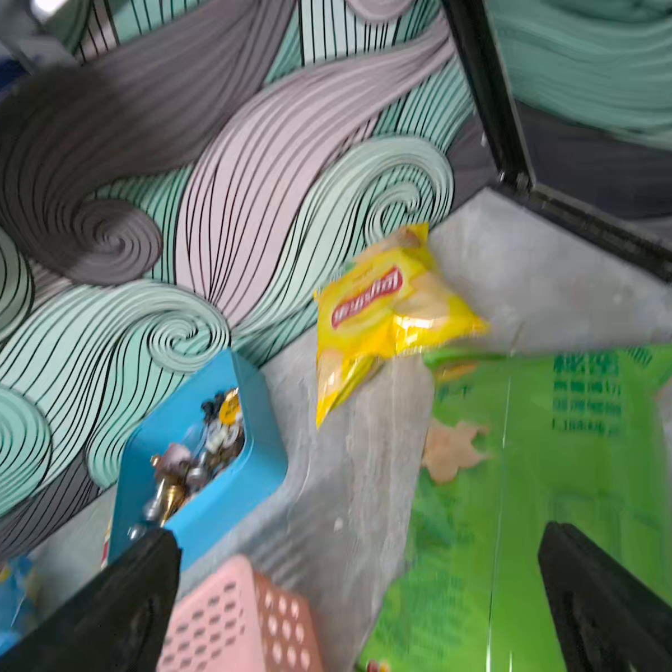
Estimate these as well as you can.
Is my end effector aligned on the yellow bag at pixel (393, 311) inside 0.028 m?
no
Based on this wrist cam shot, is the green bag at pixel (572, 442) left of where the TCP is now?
no
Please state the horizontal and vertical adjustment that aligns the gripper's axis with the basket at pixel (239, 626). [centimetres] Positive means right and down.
(-7, 18)
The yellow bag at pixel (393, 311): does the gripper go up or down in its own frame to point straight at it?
down
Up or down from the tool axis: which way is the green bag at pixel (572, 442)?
down
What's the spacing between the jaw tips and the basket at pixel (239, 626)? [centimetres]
21
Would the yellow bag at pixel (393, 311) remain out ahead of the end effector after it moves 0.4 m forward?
no
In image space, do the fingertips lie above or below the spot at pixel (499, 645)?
above
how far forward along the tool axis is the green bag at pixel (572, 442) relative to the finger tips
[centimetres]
9
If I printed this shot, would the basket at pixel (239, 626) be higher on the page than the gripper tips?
no
